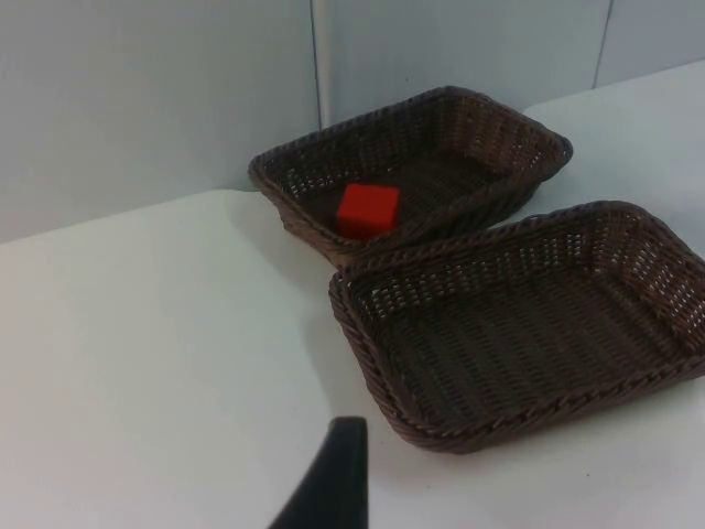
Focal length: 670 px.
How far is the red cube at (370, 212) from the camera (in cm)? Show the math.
Actual span ≈ 5.3 cm
Edge pixels: (338, 209), (396, 215)
Apparent span = √((396 − 338)² + (215 − 209)²) = 58 px
Distance = focal length × actual span / apparent span = 670 × 5.3 / 58 = 61.2 cm
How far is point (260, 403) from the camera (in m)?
0.528
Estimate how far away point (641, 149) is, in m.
0.801
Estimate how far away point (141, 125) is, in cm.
67.9
